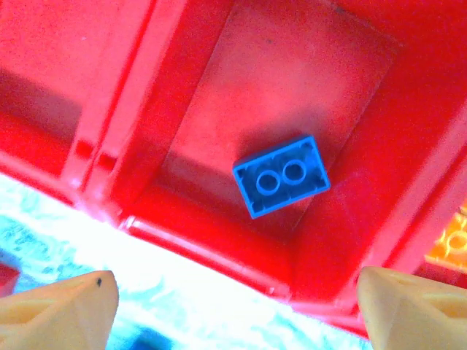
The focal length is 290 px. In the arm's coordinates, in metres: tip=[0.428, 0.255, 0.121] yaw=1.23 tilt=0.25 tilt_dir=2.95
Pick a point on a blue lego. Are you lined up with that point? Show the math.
Blue lego: at (282, 177)
Spot straight below the gripper: (241, 199)
Gap right in the picture ≈ 0.024 m
Gap up in the picture ≈ 0.019 m
Picture right, in the arm's axes = (cos(yaw), sin(yaw)) = (cos(1.23), sin(1.23)) = (0.334, 0.942)
Picture up, in the arm's axes = (-sin(yaw), cos(yaw)) = (-0.942, 0.334)
Move = gap right × picture right + gap up × picture up = 0.024 × (0.334, 0.942) + 0.019 × (-0.942, 0.334) = (-0.010, 0.029) m
Goal = tip + move = (0.428, 0.255) + (-0.010, 0.029) = (0.418, 0.284) m
Length of the move = √((-0.010)² + 0.029²) = 0.031 m
Lined up (within 0.02 m)? 0.031 ≥ 0.02, so no
